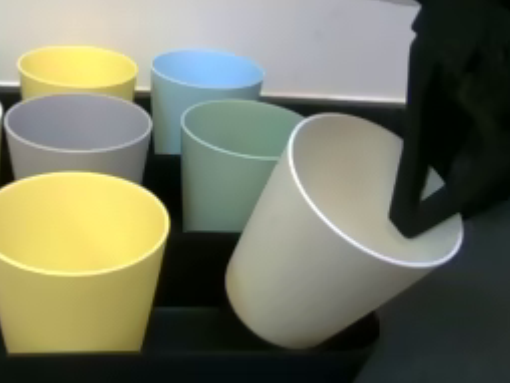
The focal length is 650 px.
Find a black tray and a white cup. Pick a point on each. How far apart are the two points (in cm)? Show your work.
Black tray: pixel (55, 377), depth: about 27.1 cm
White cup: pixel (334, 231), depth: about 23.6 cm
Difference across the image: about 12.3 cm
Depth difference = 27.1 - 23.6 = 3.5 cm
Total distance = sqrt(difference across the image^2 + depth difference^2) = sqrt(12.3^2 + 3.5^2) = 12.8 cm
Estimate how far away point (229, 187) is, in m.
0.348
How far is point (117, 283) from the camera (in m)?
0.247
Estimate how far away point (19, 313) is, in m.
0.258
